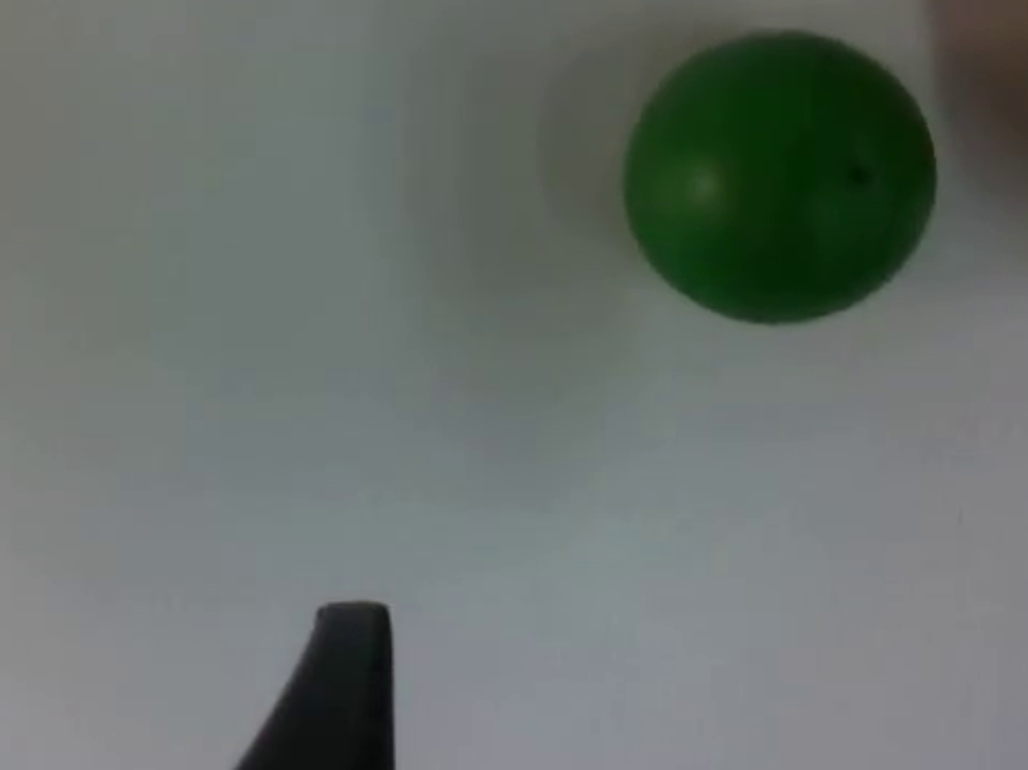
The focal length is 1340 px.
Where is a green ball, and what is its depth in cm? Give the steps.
Pixel: (781, 154)
Endpoints: (624, 178), (935, 178)
Size in pixels = 935 - 624 = 311 px
Physical size ≈ 4.2 cm
Distance from the camera = focal length × physical size / size in pixels = 1340 × 4.2 / 311 = 18.1 cm
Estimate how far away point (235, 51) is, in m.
0.21
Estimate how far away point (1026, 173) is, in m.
0.23
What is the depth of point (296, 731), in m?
0.09
